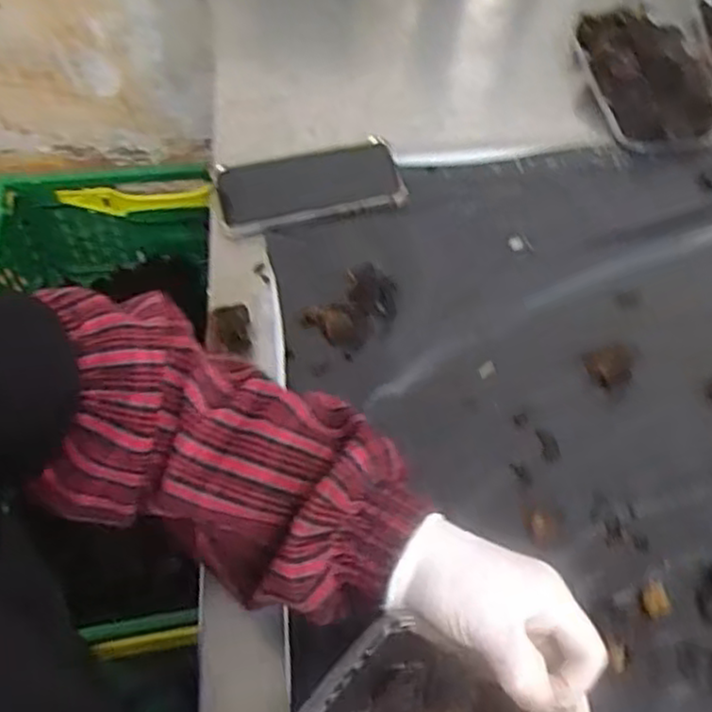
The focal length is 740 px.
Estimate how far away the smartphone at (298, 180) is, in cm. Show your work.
Opposite edges: (217, 204), (398, 168)
Real size across the line of sight ≈ 16.6 cm
Size in pixels = √((398 - 217)² + (204 - 168)²) = 185 px
Distance = focal length · real size / size in pixels = 740 · 16.6 / 185 = 66.4 cm
